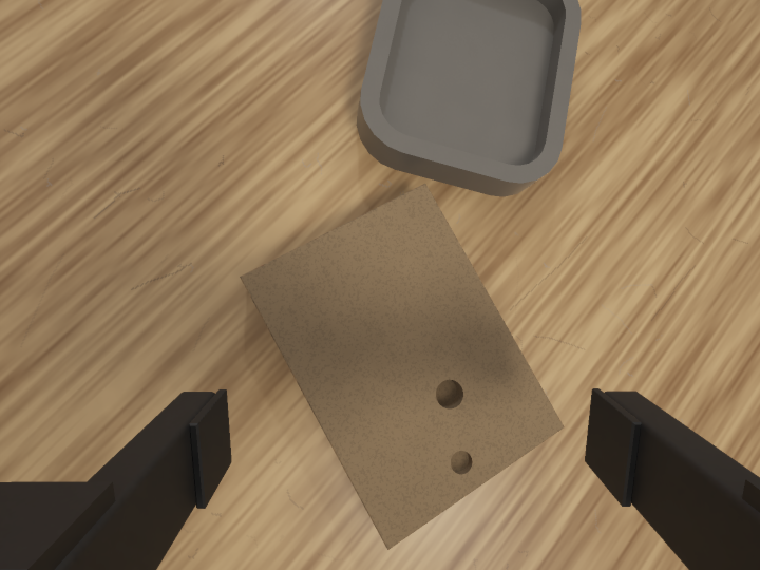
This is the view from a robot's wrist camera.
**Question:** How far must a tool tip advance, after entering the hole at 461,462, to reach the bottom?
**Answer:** 0.4cm

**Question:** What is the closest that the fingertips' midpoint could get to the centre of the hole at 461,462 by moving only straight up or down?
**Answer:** 3.7cm

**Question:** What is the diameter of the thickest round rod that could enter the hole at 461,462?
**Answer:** 0.9cm

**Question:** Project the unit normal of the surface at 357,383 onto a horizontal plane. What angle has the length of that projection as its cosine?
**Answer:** 90 deg

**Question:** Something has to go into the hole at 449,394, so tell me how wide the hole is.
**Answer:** 1.1cm

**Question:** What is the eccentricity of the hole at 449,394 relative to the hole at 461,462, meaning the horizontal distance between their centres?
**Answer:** 2.7cm

